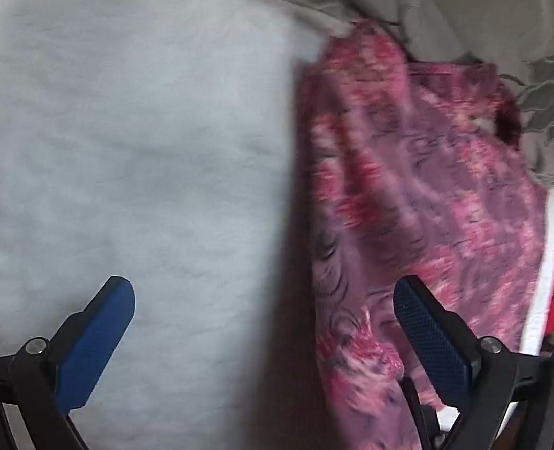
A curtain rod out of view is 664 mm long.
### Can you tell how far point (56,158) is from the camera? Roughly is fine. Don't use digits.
one hundred twenty-one millimetres

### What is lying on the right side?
Pink and purple floral cloth

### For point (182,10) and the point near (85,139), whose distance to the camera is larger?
point (182,10)

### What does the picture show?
A gripper with two blue-padded fingers is held over a pale, greyish-white surface with a rumpled pink and purple floral cloth on the right.

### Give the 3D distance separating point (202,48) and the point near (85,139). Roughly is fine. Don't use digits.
eighty-two millimetres

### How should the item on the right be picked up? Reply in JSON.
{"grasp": "pinch a raised fold", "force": "gentle", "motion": "lift slowly"}

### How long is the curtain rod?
The curtain rod is 664 mm long.

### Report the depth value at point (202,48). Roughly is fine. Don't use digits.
one hundred fifty-four millimetres

